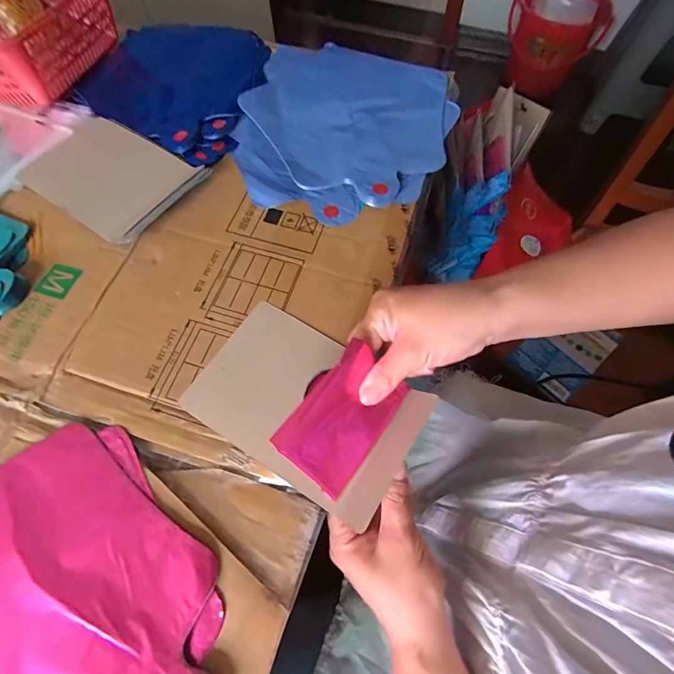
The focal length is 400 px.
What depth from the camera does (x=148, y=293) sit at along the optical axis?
35.6 centimetres

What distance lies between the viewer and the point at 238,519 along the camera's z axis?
11.13 inches

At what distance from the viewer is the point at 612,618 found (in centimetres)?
19.6

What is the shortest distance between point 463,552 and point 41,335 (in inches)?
16.06

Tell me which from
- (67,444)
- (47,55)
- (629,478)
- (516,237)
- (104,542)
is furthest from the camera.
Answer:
(516,237)

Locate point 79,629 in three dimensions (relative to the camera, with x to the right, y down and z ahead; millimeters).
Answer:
(-161, 183, 247)

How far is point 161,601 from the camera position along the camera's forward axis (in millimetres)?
252

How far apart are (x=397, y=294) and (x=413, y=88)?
335 millimetres

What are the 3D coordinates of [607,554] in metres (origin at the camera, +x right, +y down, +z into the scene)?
(0.146, 0.118, 0.214)

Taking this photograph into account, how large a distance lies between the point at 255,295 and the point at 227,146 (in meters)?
0.194

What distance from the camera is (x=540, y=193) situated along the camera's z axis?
746mm

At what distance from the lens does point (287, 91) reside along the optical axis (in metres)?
0.477

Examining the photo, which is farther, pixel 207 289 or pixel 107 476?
pixel 207 289

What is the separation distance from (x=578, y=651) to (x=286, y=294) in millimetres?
306

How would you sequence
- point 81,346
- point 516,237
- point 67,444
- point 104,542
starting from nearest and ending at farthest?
point 104,542
point 67,444
point 81,346
point 516,237

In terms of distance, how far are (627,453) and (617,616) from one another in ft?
0.298

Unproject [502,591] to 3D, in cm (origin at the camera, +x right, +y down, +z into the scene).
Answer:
(11.7, 18.1, 28.1)

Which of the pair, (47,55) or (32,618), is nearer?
(32,618)

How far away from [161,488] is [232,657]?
11.7 cm

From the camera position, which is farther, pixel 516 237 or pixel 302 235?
pixel 516 237

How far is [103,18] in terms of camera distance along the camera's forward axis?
1.676ft

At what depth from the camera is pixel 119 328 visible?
0.342m

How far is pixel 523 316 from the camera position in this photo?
263 millimetres
